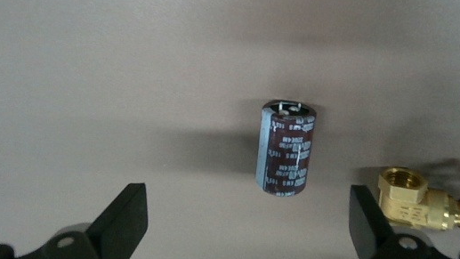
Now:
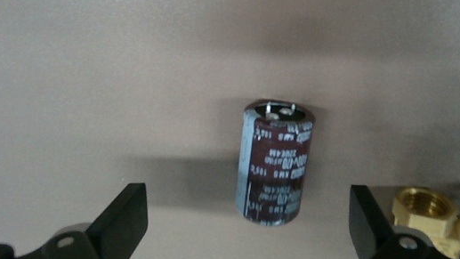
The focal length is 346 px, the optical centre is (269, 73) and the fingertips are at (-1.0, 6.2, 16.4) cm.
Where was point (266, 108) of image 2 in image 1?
[279, 106]
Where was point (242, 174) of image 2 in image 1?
[261, 157]
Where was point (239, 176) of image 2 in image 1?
[259, 158]
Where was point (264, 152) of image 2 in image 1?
[279, 139]
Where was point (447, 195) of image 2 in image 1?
[421, 173]
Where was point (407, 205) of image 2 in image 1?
[390, 181]
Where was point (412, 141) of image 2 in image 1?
[393, 130]
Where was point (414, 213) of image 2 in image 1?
[394, 185]
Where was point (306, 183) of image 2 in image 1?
[310, 162]
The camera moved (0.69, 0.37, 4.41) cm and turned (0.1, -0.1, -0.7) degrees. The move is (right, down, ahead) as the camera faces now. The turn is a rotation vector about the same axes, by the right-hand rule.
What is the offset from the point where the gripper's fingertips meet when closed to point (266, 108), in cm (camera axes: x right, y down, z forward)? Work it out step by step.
In image 1: (279, 106)
Lens distortion: small
With the camera's turn undone = (279, 106) rotated by (-0.1, 0.1, 0.7) degrees = (279, 107)
Disparity in x = 279 - 266 = 13 px
Pixels from centre = 279 - 269 = 10 px
Depth = (focal length * move right - pixels from centre * move ahead) / disparity = (346 * 0.69 - 10 * 4.41) / 13 = (238.74 - 44.1) / 13 = 194.64 / 13 = 15.0 cm
Right of the camera = (x - centre x) * depth / focal length = (266 - 269) * 15.0 / 346 = -0.1 cm
Down from the camera = (y - centre y) * depth / focal length = (108 - 73) * 15.0 / 346 = 1.5 cm
From the fingertips = (right, down, depth) - fingertips = (-0.1, 1.5, 15.0) - (-1.0, 6.2, 16.4) = (0.9, -4.7, -1.4) cm
Between the fingers? no
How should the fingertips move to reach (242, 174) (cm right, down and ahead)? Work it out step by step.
In image 1: (261, 157)
Lens distortion: small
With the camera's turn undone = (261, 157) rotated by (-0.1, 0.1, 0.7) degrees = (261, 158)
Disparity in x = 261 - 242 = 19 px
Pixels from centre = 261 - 269 = -8 px
Depth = (focal length * move right - pixels from centre * move ahead) / disparity = (346 * 0.69 - (-8) * 4.41) / 19 = (238.74 - (-35.28)) / 19 = 274.02 / 19 = 14.4 cm
Right of the camera = (x - centre x) * depth / focal length = (242 - 269) * 14.4 / 346 = -1.1 cm
Down from the camera = (y - centre y) * depth / focal length = (174 - 73) * 14.4 / 346 = 4.2 cm
From the fingertips = (right, down, depth) - fingertips = (-1.1, 4.2, 14.4) - (-1.0, 6.2, 16.4) = (-0.1, -2.0, -2.0) cm
Between the fingers? no
